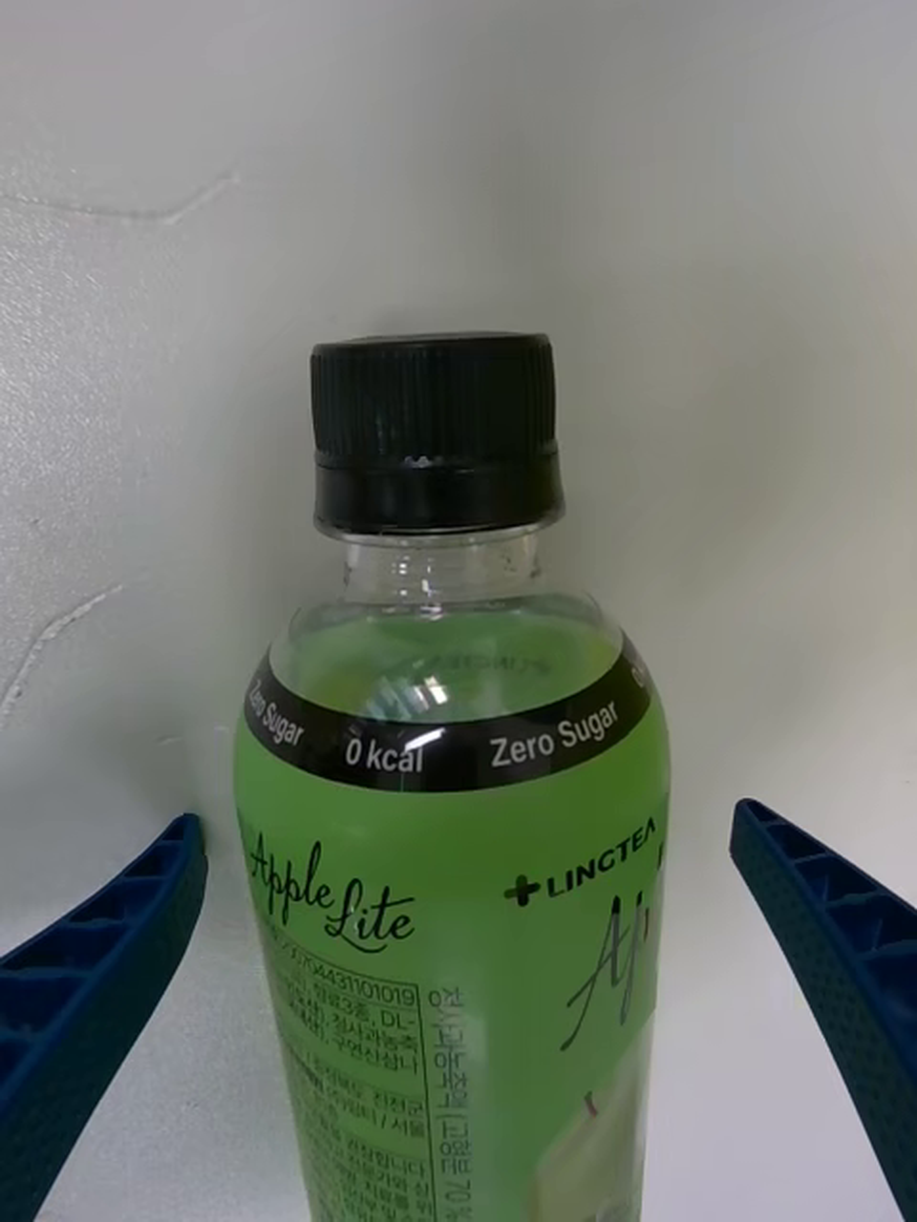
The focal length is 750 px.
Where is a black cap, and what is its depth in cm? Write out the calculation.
Pixel: (400, 434)
Edge pixels: (316, 438), (553, 429)
Apparent size = √((553 − 316)² + (438 − 429)²) = 237 px
Physical size ≈ 2.8 cm
Distance = focal length × physical size ÷ apparent size = 750 × 2.8 ÷ 237 = 8.9 cm
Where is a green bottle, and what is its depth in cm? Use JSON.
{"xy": [453, 816], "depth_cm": 8.2}
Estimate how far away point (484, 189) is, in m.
0.119
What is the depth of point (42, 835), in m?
0.129
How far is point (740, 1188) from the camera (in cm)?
24.9
